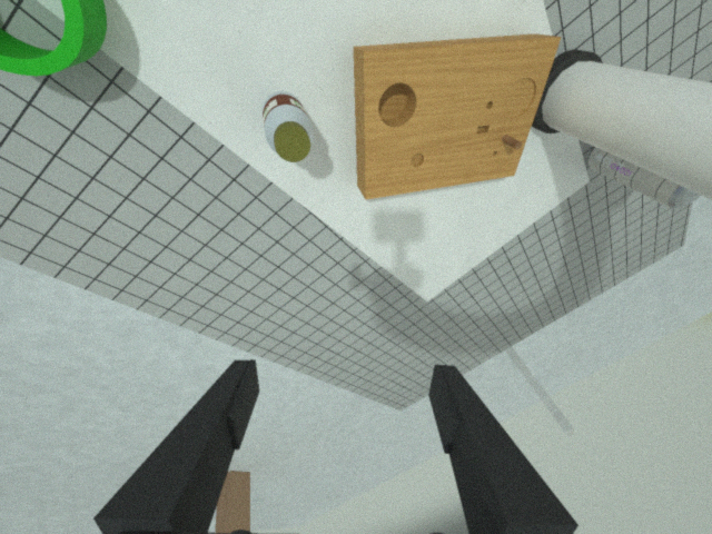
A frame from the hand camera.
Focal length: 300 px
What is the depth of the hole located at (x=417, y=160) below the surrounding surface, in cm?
~0.6 cm
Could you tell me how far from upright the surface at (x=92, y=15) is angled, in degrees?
~0 deg
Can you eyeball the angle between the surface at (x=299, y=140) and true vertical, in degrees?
~90 deg
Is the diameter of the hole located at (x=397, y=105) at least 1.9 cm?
Yes
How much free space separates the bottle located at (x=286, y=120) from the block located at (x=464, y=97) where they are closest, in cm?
~5.6 cm
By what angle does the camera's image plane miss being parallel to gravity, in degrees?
~46 deg
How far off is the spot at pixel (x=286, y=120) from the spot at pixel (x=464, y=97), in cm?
~19.4 cm
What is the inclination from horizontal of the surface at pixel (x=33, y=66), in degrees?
~0 deg
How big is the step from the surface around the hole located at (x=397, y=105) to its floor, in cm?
~2.6 cm
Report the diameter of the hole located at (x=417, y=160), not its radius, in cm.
~1.6 cm
